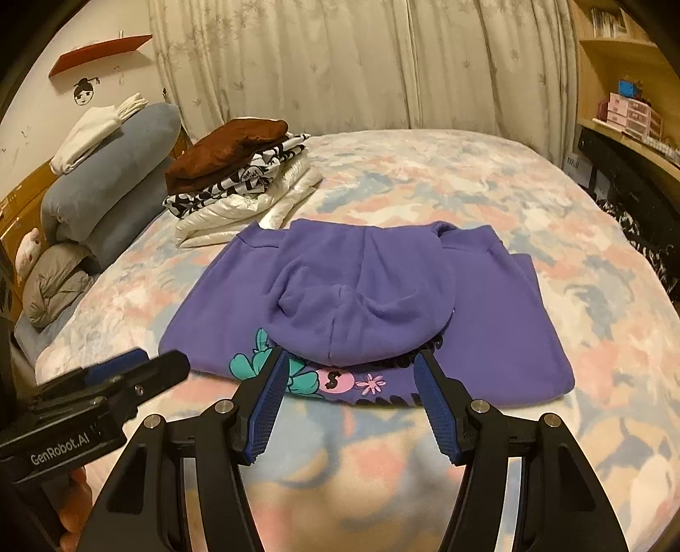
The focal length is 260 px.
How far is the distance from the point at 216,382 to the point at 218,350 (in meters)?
0.044

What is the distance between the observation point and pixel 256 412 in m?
0.082

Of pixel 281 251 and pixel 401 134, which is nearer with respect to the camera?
pixel 281 251

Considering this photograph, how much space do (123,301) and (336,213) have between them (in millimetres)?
552

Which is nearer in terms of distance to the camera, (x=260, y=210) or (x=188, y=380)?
(x=188, y=380)

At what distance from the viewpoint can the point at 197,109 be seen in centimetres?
127.3

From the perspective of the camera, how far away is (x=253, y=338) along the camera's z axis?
32.6 centimetres

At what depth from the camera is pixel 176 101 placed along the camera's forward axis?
1.209 m

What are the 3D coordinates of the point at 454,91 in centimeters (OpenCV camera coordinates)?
(60.1, -108.7, 104.2)

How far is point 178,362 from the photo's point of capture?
0.446 feet

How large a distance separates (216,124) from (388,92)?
1142 mm

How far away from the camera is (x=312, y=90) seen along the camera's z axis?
1174 millimetres

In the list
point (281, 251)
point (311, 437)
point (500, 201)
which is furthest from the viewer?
point (500, 201)

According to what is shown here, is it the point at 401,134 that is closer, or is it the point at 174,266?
the point at 174,266

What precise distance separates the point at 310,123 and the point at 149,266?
126.8cm

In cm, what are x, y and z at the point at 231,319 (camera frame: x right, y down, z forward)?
(-16.6, 4.6, 35.3)

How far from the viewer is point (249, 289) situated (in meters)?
0.391

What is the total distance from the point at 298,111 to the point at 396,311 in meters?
1.501

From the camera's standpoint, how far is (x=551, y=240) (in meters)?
0.448

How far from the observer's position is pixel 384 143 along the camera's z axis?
0.983 m

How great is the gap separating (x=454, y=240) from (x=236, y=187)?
0.474 metres

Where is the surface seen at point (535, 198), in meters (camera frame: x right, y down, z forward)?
(0.557, -0.262, 0.584)

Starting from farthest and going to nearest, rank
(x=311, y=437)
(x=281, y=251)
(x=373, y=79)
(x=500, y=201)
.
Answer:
(x=373, y=79)
(x=500, y=201)
(x=281, y=251)
(x=311, y=437)
